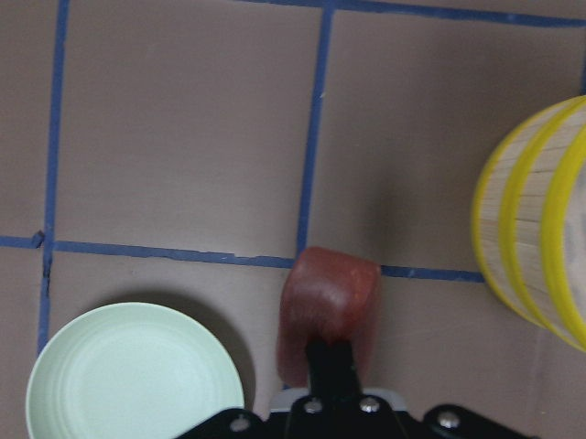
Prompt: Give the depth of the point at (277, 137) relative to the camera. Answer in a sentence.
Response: The image puts the point at (277, 137) at a depth of 398mm.

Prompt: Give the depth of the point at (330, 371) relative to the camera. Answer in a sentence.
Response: The image puts the point at (330, 371) at a depth of 137mm.

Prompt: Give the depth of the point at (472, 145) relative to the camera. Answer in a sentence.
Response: The image puts the point at (472, 145) at a depth of 396mm.

